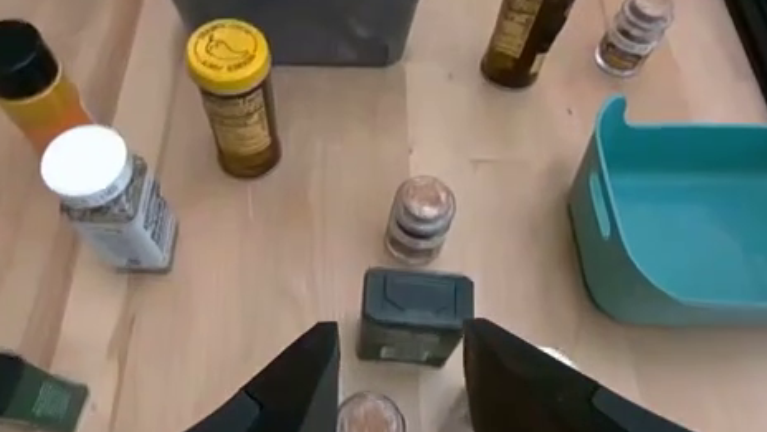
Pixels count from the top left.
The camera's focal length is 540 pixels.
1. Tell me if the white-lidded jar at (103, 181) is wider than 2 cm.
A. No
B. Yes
B
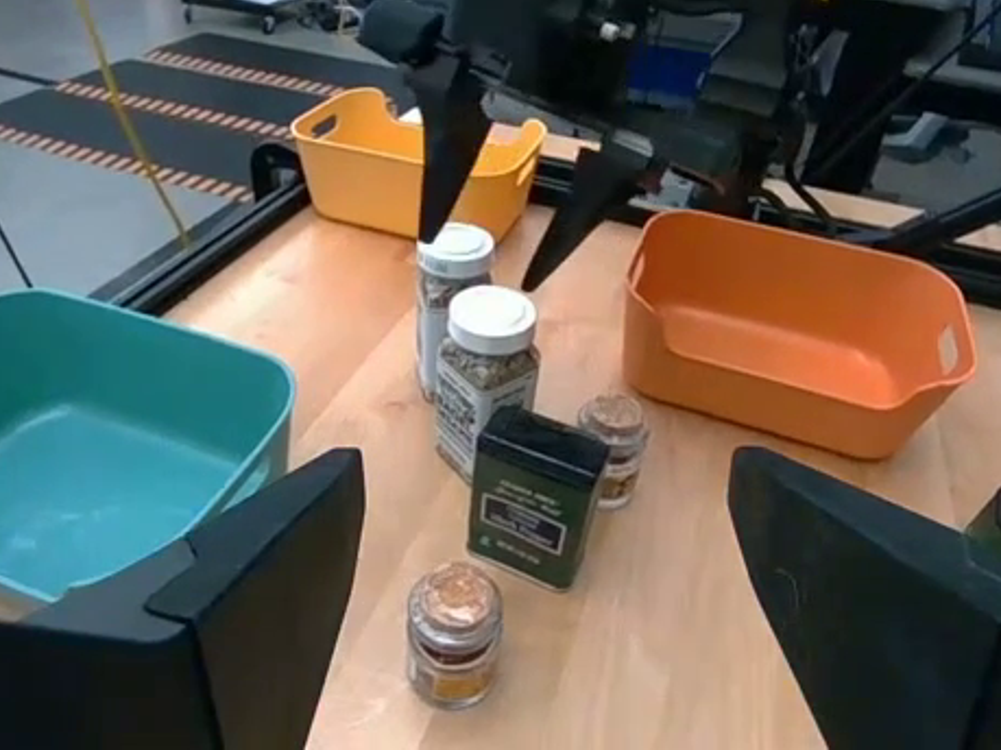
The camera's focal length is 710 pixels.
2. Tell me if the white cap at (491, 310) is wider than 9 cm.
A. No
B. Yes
A
